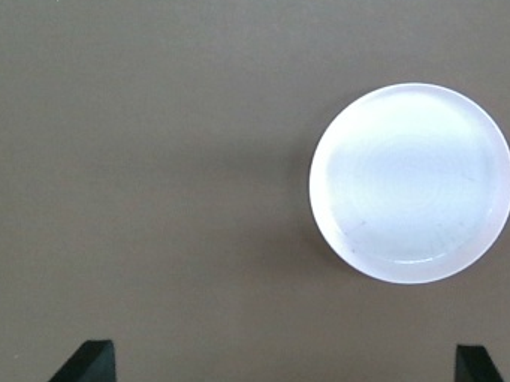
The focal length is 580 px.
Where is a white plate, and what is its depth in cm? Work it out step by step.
Location: (412, 167)
Opposite edges: (412, 84), (412, 282)
Size in the image = 282 - 84 = 198 px
True size ~ 18.4 cm
Depth = focal length * true size / size in the image = 580 * 18.4 / 198 = 53.9 cm
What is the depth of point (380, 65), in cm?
52.7
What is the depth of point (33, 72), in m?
0.529
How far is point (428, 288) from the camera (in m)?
0.558
